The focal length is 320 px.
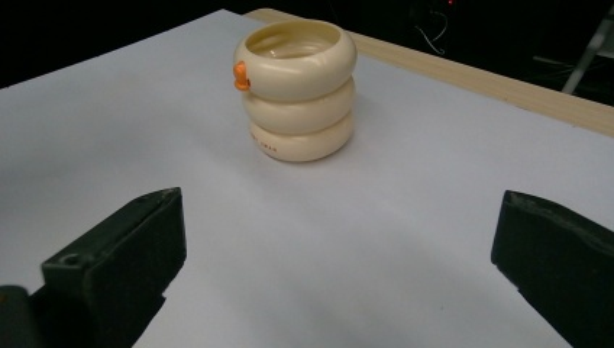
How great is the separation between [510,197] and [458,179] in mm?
206

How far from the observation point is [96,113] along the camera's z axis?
15.15 inches

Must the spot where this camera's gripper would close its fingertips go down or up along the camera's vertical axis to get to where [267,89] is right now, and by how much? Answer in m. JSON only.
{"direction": "up", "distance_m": 0.071}

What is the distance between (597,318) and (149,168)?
1.067 feet

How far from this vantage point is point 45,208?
0.923ft

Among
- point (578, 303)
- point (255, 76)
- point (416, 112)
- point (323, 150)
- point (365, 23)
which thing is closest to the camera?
point (578, 303)

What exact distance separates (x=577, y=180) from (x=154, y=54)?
0.553 m

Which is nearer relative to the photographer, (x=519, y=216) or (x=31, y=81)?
(x=519, y=216)

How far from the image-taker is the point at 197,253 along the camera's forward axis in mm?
237

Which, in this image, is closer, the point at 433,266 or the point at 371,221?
the point at 433,266

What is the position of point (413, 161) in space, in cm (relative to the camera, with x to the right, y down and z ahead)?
(9.7, -1.1, 28.7)

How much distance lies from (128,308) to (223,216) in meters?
0.197

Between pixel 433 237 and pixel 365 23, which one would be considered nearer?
pixel 433 237

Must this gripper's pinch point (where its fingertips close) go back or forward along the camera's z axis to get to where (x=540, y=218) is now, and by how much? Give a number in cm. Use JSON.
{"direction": "back", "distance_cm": 4.2}

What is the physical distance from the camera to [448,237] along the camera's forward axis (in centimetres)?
22.9

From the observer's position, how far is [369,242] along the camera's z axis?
0.231 meters

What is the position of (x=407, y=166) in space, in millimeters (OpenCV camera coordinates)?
(91, -7, 284)

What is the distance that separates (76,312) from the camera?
56mm

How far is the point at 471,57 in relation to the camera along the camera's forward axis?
4.908ft

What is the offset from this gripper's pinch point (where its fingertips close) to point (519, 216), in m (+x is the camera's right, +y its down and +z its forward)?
(0.042, 0.004, -0.037)

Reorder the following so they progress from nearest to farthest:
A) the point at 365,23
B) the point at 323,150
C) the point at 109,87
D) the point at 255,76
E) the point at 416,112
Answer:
the point at 255,76
the point at 323,150
the point at 416,112
the point at 109,87
the point at 365,23

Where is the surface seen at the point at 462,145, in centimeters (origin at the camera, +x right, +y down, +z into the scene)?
(14.7, -2.6, 29.6)

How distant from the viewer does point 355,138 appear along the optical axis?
0.315 meters

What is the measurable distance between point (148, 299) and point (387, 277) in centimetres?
17.1

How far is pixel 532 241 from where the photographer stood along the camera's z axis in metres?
0.073

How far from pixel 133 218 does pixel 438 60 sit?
1.579 feet

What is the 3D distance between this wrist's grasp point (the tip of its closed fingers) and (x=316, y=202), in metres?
0.151
